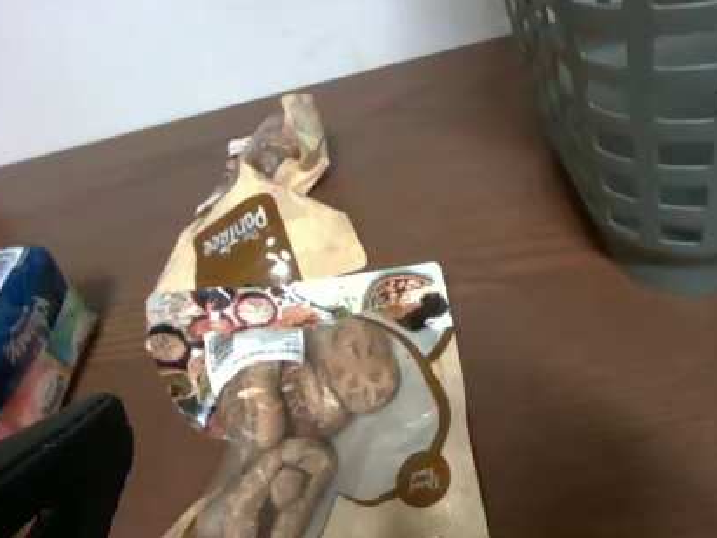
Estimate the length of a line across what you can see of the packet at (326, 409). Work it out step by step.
Physical size ≈ 12.8 cm
Endpoints: (192, 420), (464, 399)
Size in the image = √((464 - 192)² + (420 - 399)²) = 273 px
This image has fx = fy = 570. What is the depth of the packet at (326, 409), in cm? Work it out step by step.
Distance = focal length · physical size / size in the image = 570 · 12.8 / 273 = 26.7 cm
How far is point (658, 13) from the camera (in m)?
0.174
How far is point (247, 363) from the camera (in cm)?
25.0
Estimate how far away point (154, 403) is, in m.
0.326
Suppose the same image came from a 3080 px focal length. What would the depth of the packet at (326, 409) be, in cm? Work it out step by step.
Distance = focal length · physical size / size in the image = 3080 · 12.8 / 273 = 144.4 cm
